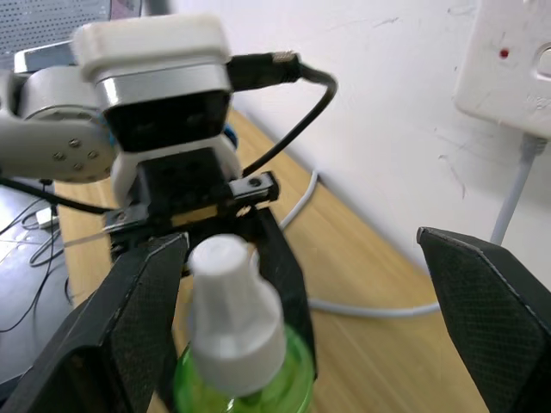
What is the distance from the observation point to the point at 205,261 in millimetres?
88

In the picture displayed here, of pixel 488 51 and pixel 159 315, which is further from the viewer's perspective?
pixel 488 51

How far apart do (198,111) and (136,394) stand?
0.088 m

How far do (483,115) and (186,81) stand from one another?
0.584 feet

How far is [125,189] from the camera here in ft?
0.506

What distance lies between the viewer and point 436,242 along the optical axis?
3.74 inches

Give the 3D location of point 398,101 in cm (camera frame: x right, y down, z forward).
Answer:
(10.7, -9.3, 29.3)

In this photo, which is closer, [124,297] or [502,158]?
[124,297]

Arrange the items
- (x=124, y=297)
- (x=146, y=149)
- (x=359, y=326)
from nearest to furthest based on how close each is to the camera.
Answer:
(x=124, y=297)
(x=146, y=149)
(x=359, y=326)

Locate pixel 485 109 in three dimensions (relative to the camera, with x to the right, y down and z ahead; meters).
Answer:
(0.123, -0.058, 0.195)

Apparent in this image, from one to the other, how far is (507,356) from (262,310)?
0.056 metres

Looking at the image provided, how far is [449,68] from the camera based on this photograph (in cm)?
24.0

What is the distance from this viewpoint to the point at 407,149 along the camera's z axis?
0.303 metres

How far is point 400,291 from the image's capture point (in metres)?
0.301

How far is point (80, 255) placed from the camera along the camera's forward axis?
33.3 centimetres

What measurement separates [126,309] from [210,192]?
0.082 meters

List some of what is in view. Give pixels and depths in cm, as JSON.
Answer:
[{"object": "cap", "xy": [225, 301], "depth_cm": 8.7}]

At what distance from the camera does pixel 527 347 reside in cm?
6.1
